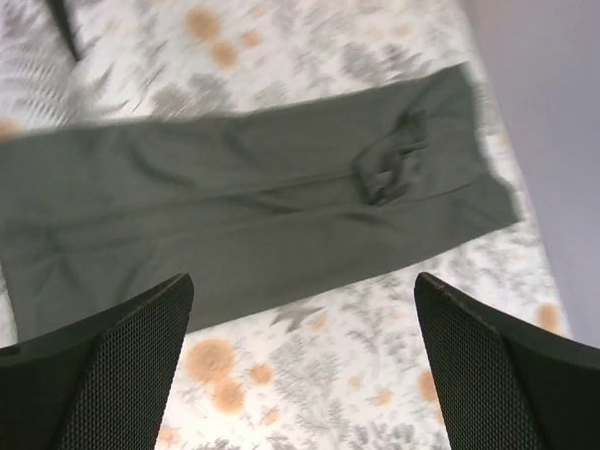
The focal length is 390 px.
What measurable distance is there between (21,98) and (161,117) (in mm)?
127

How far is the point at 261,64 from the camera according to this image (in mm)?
454

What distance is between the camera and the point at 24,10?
0.389 metres

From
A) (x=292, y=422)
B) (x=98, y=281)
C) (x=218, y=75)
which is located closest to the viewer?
(x=98, y=281)

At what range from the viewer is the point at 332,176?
45.7cm

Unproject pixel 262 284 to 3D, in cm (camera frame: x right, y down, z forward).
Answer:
(-4.0, 6.4, 41.8)

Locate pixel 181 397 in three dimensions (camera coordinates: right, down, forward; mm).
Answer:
(-116, 169, 379)

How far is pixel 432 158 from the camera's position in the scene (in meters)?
0.500

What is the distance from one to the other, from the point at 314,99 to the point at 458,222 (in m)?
0.240

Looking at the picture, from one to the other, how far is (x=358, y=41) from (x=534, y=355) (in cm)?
49.7

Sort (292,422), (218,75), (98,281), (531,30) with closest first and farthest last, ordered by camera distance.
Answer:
(98,281)
(292,422)
(218,75)
(531,30)

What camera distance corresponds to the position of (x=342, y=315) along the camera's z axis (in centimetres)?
43.9

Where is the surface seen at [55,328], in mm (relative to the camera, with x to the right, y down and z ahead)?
(-225, 95, 357)

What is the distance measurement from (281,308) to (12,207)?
0.274 m

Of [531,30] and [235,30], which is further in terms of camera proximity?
[531,30]

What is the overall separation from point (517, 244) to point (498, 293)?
75 mm

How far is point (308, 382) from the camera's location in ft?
1.366

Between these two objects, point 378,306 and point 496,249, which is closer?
point 378,306

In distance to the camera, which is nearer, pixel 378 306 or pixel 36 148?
pixel 36 148

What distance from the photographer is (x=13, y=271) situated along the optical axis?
35.4cm

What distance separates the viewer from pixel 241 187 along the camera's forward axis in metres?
0.426

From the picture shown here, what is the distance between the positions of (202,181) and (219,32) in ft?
0.574

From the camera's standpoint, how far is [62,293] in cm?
36.3
